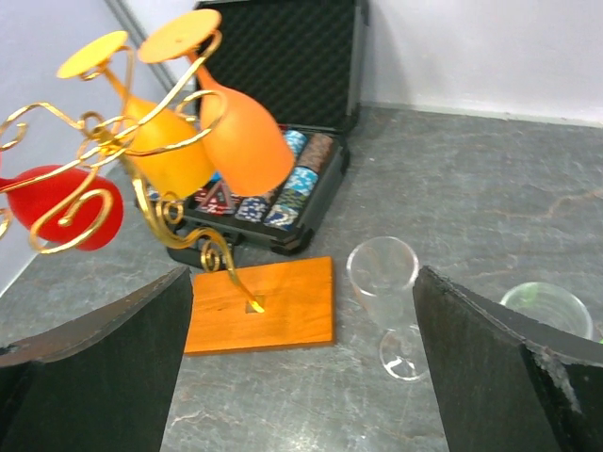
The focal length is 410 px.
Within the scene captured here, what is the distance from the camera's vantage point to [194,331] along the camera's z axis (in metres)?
0.558

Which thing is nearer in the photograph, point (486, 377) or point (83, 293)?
point (486, 377)

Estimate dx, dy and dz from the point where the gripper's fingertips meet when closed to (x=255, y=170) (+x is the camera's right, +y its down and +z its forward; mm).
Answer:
(-47, -73, 267)

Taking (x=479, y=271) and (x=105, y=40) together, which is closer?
(x=105, y=40)

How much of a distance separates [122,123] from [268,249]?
309 millimetres

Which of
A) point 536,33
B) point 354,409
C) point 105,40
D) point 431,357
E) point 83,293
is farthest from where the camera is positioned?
point 83,293

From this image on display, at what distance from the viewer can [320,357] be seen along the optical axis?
19.76 inches

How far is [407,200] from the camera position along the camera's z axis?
1.960ft

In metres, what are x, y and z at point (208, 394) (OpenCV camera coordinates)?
(-0.118, 0.215, 0.520)

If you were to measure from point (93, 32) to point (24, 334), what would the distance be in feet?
2.032

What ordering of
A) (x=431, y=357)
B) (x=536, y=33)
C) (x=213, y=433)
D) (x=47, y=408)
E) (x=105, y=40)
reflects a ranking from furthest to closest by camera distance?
(x=536, y=33)
(x=213, y=433)
(x=105, y=40)
(x=431, y=357)
(x=47, y=408)

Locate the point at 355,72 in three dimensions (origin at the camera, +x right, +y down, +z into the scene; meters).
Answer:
(0.083, -0.236, 0.623)

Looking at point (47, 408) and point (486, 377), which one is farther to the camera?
point (486, 377)

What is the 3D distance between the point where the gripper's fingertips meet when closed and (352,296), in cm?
40.1

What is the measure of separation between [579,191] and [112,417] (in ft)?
1.967

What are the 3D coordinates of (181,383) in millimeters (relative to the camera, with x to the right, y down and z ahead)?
(-159, 210, 541)

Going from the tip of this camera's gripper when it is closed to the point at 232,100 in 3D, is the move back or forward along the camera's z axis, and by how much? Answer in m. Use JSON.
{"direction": "forward", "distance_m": 0.240}

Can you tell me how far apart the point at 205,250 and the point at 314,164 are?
237mm

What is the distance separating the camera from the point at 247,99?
15.75 inches

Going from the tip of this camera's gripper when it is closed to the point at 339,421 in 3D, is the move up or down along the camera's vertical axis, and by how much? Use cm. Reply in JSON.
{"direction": "down", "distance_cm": 20.2}

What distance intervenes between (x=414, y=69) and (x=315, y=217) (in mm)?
308

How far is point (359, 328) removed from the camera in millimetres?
509

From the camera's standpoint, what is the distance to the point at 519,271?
487 millimetres

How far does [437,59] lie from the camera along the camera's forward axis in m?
0.642

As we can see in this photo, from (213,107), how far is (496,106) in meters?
0.480

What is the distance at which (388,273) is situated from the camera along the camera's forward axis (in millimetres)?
337

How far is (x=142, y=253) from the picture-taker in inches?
27.76
